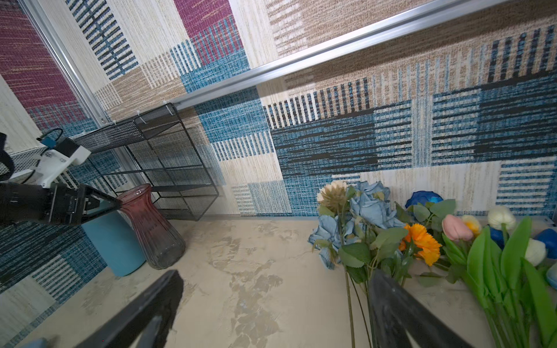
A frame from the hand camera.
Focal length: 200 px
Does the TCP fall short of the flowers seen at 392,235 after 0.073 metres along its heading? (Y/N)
Y
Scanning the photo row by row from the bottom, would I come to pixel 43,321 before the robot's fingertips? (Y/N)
Y
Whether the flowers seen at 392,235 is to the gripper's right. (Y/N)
Y
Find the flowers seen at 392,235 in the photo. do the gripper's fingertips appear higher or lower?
lower
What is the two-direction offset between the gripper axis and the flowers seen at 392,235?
right 0.182 metres, down 0.132 metres
